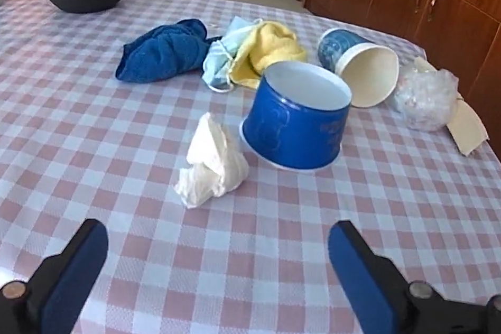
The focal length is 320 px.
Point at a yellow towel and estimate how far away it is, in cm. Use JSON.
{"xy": [272, 43], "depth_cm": 28.4}
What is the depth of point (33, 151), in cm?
21.5
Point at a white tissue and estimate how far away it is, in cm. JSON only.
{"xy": [219, 167], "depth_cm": 18.6}
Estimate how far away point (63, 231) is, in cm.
17.0
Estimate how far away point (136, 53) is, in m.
0.283
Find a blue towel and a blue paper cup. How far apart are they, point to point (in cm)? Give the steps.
Blue towel: at (166, 52), depth ~ 28.5 cm
Blue paper cup: at (296, 121), depth ~ 21.2 cm
Offset across the image ~ 11.9 cm
Depth offset = 28.5 - 21.2 = 7.3 cm
Total distance = sqrt(offset across the image**2 + depth offset**2) = sqrt(11.9**2 + 7.3**2) = 14.0 cm
